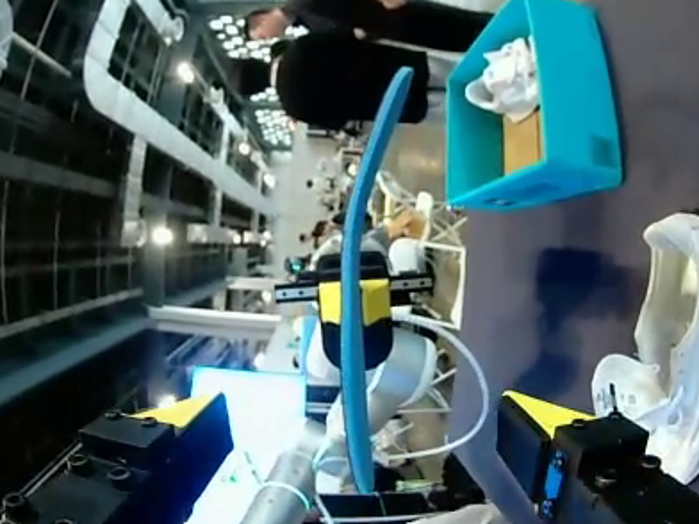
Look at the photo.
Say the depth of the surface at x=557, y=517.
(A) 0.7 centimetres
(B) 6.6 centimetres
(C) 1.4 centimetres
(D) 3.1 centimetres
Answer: (B)
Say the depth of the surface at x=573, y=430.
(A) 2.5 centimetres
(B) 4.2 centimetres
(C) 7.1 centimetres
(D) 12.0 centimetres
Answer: (C)
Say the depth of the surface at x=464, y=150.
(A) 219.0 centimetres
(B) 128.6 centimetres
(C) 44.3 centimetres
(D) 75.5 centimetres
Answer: (D)
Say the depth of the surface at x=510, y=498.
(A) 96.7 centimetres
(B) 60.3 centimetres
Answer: (B)
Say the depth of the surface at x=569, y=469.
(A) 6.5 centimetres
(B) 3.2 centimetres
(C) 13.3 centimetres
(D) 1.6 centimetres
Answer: (A)
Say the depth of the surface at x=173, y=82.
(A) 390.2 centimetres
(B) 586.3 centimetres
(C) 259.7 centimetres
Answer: (B)
